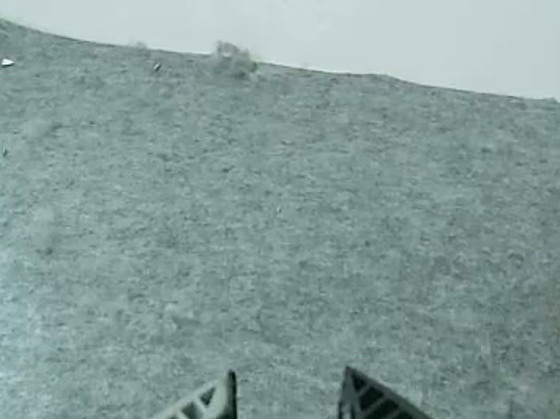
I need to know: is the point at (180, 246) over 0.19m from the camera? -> Yes.
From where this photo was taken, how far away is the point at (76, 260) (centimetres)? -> 34.4
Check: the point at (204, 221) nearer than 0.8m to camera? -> Yes.
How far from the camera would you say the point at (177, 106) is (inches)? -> 18.3
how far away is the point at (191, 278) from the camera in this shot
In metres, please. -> 0.332
